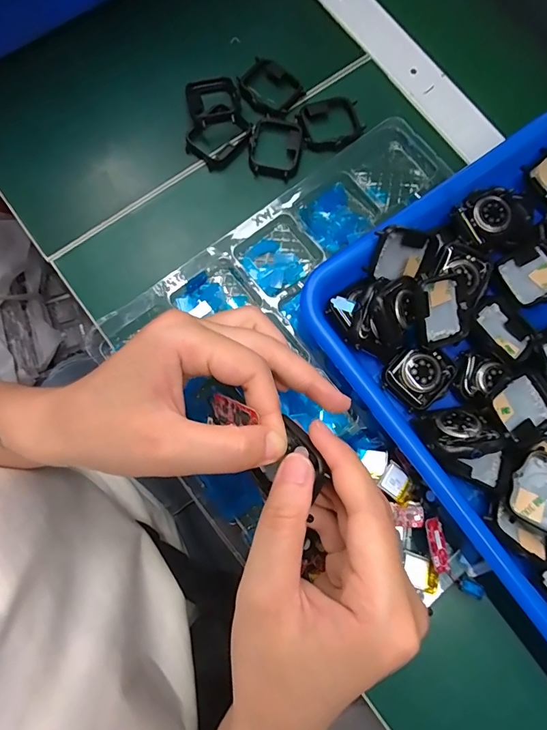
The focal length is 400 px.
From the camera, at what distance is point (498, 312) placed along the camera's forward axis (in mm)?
266

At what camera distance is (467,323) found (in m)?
0.252

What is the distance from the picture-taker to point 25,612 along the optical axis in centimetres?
19.8

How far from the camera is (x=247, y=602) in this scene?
15.3cm

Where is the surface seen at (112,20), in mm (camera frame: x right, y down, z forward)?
(-131, -279, 327)

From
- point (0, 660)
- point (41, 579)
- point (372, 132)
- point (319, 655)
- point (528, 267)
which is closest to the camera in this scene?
point (319, 655)

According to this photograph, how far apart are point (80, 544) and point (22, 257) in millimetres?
653

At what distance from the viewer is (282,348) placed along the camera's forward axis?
0.651 feet

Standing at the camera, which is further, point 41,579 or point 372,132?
point 372,132

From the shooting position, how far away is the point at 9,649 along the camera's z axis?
183 millimetres

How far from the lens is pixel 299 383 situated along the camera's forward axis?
197 mm

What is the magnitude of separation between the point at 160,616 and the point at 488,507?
24.0cm

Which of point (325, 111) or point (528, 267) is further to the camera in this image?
point (325, 111)

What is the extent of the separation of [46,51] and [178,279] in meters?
0.231

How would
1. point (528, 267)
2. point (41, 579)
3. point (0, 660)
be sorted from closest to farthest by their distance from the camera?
point (0, 660) < point (41, 579) < point (528, 267)

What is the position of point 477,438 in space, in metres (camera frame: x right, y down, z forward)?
(0.114, 0.041, 0.225)

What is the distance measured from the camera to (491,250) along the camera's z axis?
25.6 cm

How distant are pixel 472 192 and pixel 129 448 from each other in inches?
10.21

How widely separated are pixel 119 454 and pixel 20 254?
28.80 inches

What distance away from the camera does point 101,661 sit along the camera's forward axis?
214 mm

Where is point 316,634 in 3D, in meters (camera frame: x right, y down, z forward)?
(0.016, 0.098, 0.147)

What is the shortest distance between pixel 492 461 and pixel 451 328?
85mm

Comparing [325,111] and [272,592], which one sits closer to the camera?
[272,592]
